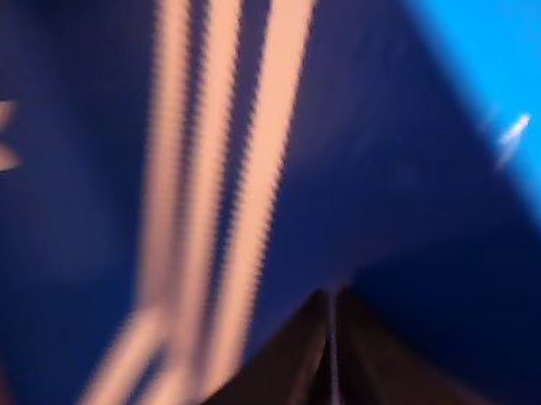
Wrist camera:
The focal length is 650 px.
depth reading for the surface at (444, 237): 10.8 cm
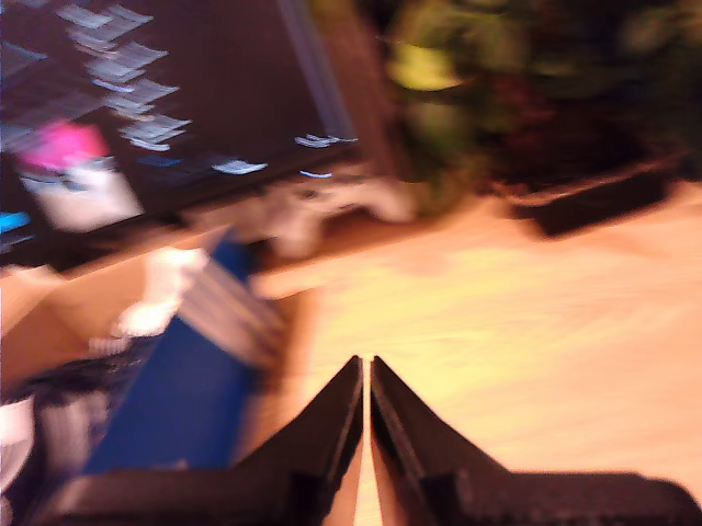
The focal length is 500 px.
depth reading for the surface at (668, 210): 40.6 cm
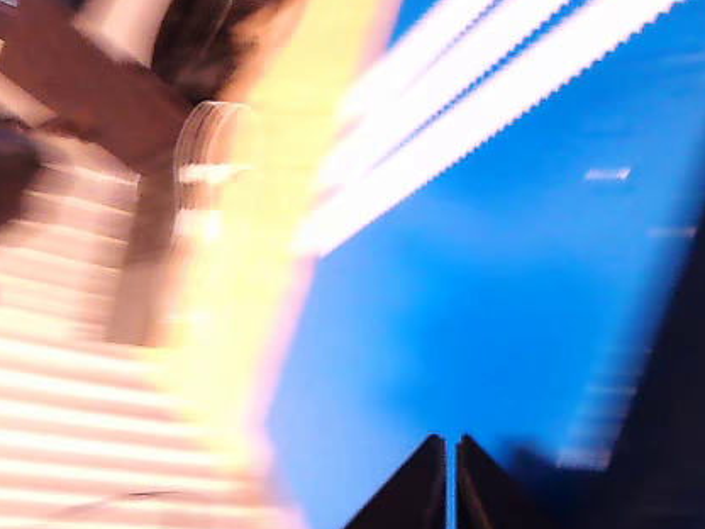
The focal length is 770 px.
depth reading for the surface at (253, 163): 68.2 cm
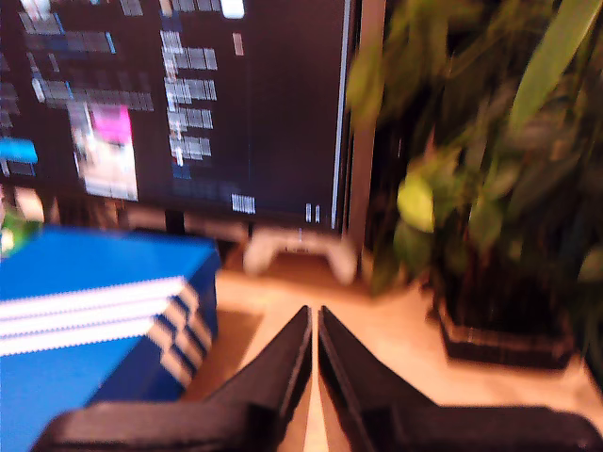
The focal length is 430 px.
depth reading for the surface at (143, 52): 44.1 cm
